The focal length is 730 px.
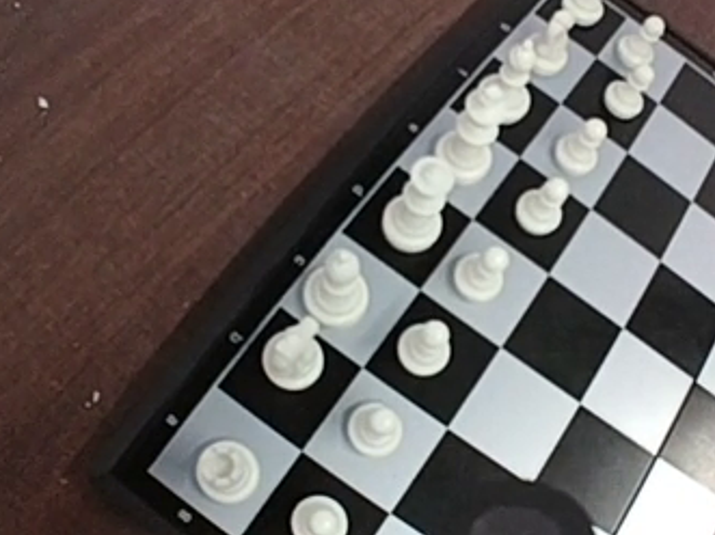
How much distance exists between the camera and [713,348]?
23.4 centimetres

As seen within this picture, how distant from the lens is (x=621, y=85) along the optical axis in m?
0.261

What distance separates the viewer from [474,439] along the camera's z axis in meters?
0.215

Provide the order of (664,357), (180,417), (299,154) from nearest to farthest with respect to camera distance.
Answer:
(180,417), (664,357), (299,154)

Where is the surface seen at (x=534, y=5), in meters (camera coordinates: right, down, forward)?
(0.070, -0.108, 0.278)

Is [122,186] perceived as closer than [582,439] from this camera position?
No

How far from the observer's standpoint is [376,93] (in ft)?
0.898

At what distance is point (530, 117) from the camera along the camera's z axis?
0.258m

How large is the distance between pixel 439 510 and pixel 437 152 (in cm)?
11.6

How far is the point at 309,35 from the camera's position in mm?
280

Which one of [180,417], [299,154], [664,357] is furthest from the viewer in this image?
[299,154]

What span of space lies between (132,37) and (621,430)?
231 millimetres

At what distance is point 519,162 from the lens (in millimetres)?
250

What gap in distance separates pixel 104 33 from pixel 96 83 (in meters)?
0.024

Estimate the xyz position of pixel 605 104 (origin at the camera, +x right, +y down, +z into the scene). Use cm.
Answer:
(9.5, -6.4, 26.5)

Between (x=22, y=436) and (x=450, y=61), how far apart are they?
199 mm

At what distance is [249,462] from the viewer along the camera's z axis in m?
0.201

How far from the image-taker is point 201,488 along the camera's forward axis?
202 mm

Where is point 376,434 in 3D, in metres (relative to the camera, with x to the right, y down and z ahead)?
(0.005, 0.048, 0.205)

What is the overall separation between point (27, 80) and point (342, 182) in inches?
5.26

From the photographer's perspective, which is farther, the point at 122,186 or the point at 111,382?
the point at 122,186

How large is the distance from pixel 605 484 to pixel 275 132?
167 millimetres
